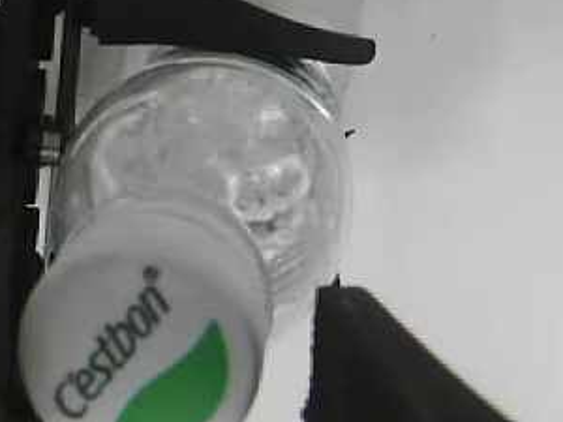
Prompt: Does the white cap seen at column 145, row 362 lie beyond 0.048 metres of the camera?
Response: yep

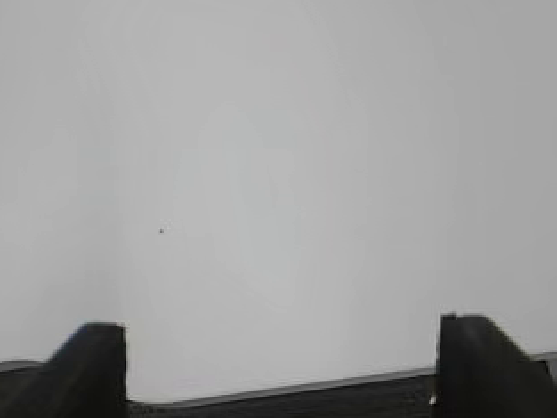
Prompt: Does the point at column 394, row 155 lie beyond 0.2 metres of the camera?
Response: yep

